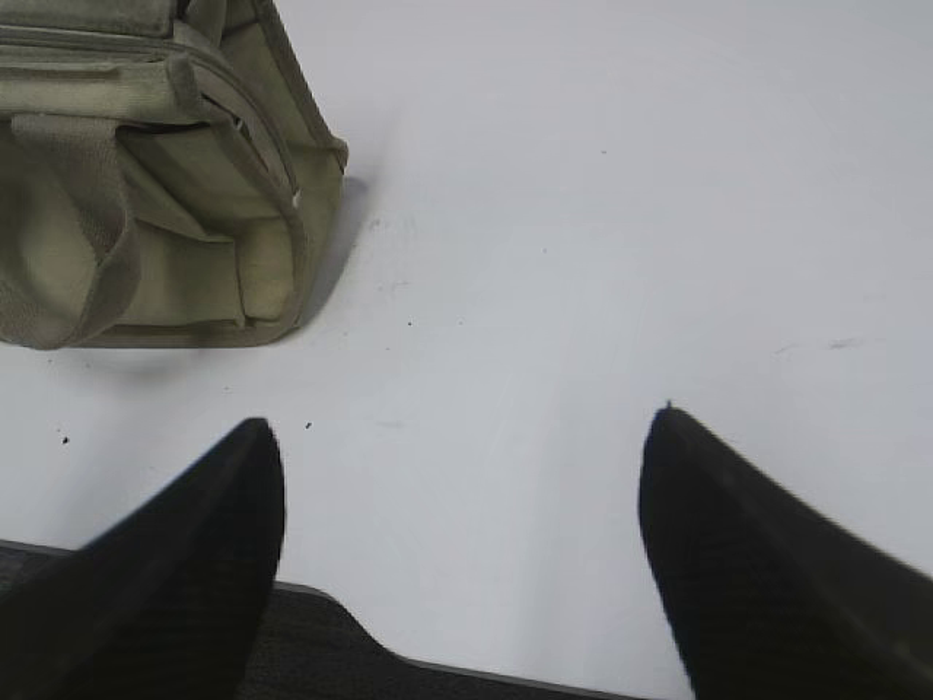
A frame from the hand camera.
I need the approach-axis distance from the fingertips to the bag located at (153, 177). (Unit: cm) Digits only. 24.3
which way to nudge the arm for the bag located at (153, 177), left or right left
